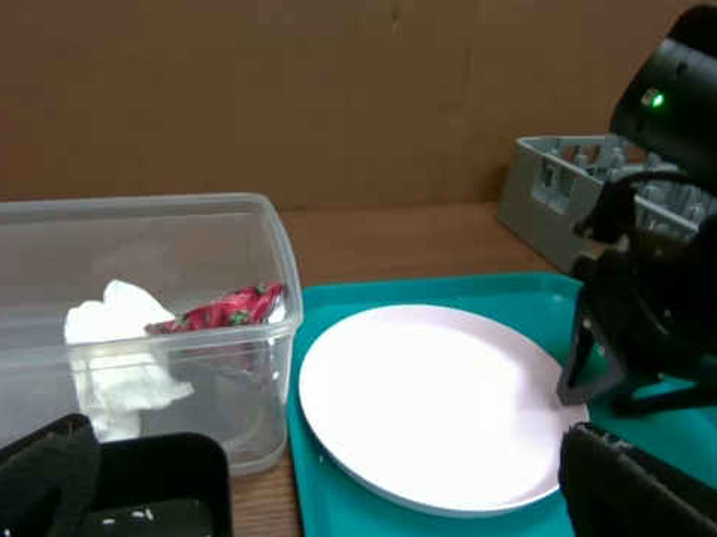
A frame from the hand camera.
The forward distance from the fingertips along the gripper's pointing direction to the smaller plate seen at [438, 416] is 0.175 m.
The forward distance from the fingertips along the gripper's pointing direction to the white tissue seen at [126, 385] is 0.118 m.
The off-center distance of the white tissue seen at [126, 385] from the gripper centerline is 0.101 m left.
From the hand's current position, the smaller plate seen at [438, 416] is to the right.
